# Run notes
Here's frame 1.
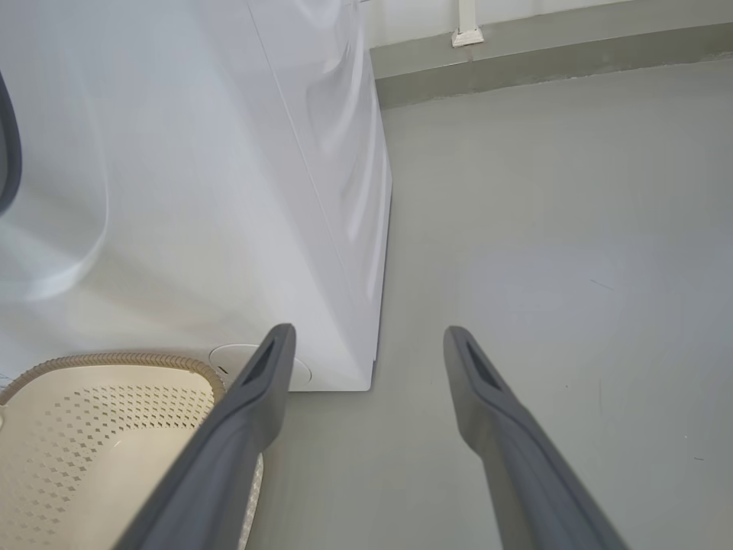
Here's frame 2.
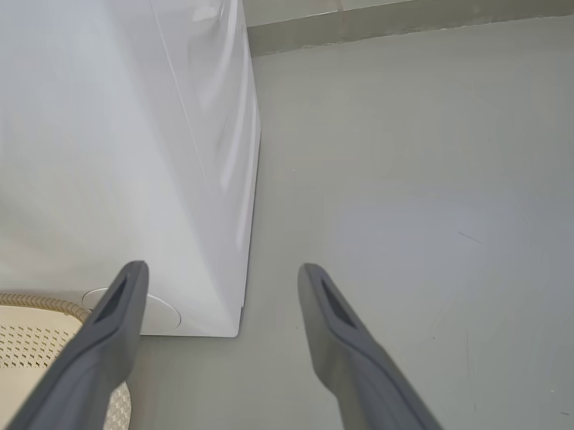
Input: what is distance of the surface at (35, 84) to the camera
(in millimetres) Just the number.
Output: 183
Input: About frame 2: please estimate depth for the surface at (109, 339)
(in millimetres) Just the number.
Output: 69
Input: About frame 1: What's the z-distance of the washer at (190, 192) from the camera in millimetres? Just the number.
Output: 218
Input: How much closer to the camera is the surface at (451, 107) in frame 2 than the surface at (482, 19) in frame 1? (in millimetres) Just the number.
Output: 215
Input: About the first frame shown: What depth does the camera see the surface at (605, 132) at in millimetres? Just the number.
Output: 649
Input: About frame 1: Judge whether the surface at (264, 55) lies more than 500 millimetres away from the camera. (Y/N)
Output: N
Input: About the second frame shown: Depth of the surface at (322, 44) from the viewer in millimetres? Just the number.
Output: 888
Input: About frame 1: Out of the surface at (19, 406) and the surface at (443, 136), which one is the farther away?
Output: surface at (443, 136)
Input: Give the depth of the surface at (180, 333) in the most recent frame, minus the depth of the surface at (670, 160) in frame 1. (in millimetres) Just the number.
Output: -148
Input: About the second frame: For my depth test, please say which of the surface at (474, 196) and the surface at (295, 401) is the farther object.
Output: surface at (474, 196)
